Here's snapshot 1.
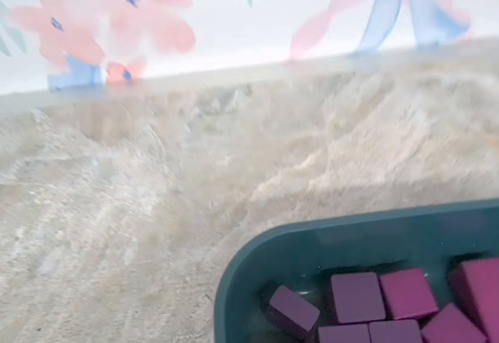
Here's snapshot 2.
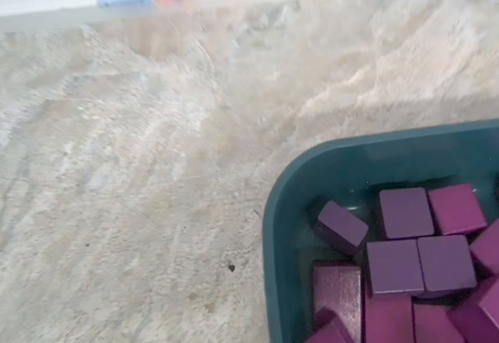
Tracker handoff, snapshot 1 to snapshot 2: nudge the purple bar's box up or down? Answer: Up
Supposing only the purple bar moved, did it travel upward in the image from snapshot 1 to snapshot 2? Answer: Yes
